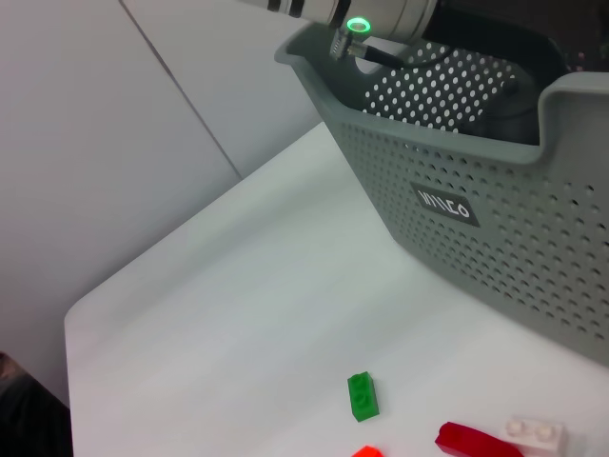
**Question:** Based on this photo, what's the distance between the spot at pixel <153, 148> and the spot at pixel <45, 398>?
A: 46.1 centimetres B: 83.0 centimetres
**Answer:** B

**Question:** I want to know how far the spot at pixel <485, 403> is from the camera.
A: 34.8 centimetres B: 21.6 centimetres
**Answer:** A

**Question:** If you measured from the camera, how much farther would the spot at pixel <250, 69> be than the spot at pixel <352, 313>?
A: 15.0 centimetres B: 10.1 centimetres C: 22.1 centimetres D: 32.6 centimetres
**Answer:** D

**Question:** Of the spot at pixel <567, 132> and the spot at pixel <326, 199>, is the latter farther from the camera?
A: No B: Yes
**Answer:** B

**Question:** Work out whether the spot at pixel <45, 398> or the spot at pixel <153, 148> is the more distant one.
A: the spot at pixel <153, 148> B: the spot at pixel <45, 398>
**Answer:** B

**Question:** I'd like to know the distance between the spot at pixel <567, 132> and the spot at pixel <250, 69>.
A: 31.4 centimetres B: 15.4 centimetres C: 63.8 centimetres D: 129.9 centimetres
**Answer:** C

